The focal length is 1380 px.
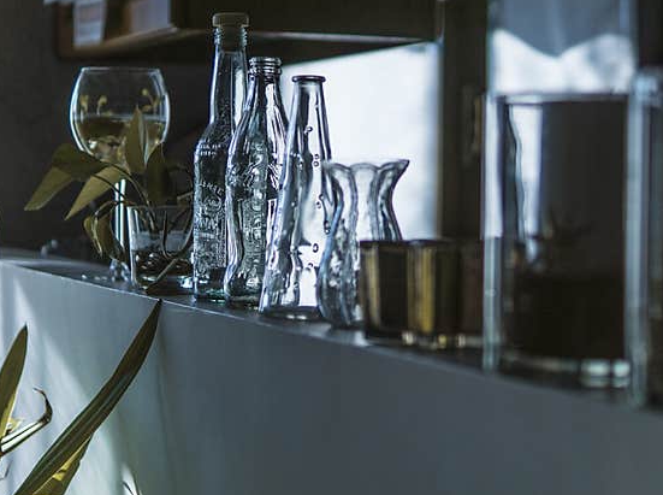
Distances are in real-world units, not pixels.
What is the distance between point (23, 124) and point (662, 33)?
5.68 feet

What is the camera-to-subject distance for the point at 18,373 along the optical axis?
1264mm

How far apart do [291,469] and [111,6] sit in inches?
51.3

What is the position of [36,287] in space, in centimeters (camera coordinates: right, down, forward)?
(-33, 4, 155)

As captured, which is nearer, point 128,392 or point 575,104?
point 575,104

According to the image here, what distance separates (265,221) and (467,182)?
89.9 inches

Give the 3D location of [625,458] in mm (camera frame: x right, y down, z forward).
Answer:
(138, 99, 649)

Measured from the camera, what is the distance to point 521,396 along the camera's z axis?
0.71 m

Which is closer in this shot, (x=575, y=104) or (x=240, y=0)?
(x=575, y=104)

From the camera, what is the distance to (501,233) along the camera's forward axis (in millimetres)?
704

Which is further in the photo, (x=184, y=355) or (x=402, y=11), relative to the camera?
(x=402, y=11)

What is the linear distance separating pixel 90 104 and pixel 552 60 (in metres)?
2.11

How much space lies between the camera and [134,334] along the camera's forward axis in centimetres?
121

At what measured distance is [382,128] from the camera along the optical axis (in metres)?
3.42

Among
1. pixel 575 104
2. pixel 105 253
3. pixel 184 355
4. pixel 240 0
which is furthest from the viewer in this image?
pixel 240 0

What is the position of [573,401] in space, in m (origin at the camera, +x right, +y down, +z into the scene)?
(0.12, 0.08, 0.67)

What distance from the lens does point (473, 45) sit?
3442 millimetres

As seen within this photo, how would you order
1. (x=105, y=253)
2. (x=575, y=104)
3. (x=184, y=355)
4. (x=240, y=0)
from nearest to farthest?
(x=575, y=104)
(x=184, y=355)
(x=105, y=253)
(x=240, y=0)

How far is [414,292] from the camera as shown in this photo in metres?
0.82

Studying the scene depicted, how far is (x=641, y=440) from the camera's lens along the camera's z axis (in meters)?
0.64

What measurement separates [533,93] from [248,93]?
0.52m

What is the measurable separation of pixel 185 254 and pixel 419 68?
7.13ft

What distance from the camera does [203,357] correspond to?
3.49 ft
